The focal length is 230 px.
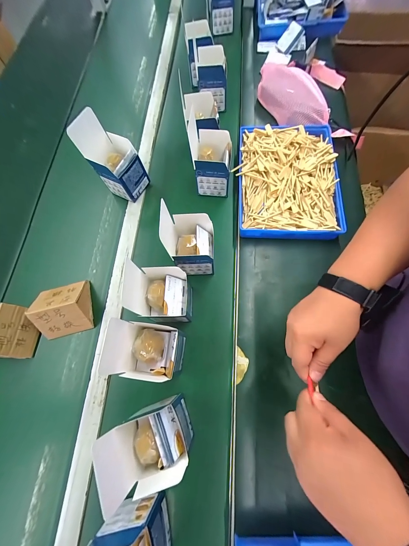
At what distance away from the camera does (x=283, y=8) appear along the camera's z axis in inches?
30.08

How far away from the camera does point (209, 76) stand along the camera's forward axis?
614 mm

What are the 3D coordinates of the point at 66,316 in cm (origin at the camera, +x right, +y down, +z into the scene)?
(-28.7, 9.0, 47.1)

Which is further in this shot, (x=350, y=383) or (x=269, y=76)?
(x=269, y=76)

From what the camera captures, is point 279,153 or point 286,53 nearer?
point 279,153

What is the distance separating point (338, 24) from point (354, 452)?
117.0 centimetres

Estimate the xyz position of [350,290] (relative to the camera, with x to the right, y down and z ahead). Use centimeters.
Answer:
(19.3, 2.3, 29.8)

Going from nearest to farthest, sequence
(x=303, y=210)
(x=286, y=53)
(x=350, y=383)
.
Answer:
(x=350, y=383) < (x=303, y=210) < (x=286, y=53)

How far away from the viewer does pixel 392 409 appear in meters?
0.283

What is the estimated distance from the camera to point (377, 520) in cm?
19.3

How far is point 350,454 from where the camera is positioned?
22.0cm

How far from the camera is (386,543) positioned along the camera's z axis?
0.610ft

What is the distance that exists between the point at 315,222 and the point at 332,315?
27.8 cm

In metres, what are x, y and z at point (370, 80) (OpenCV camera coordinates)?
(0.674, -0.779, 0.917)

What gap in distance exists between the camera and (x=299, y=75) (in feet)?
2.054

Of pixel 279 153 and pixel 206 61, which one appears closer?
pixel 279 153

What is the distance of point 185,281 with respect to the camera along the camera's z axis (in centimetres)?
46.8

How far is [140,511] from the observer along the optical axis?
0.349m

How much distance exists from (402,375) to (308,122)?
0.624 meters

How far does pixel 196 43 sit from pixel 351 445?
91.0 centimetres

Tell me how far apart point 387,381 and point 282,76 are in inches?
30.46

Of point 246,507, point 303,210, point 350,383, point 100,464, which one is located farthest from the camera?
point 303,210

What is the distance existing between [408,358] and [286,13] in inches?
43.00
